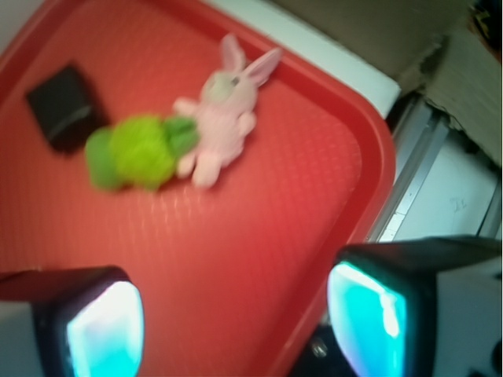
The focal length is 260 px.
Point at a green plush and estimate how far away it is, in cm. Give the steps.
Position in the image: (137, 153)
Opposite edges: (141, 115), (141, 187)
Apparent size = 187 - 115 = 72 px
Real size: about 4.2 cm
Depth = focal length * real size / apparent size = 260 * 4.2 / 72 = 15.2 cm
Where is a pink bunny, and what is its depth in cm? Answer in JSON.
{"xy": [224, 110], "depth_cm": 15.5}
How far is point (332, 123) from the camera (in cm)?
19.0
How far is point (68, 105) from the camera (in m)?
0.162
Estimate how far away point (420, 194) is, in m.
0.193
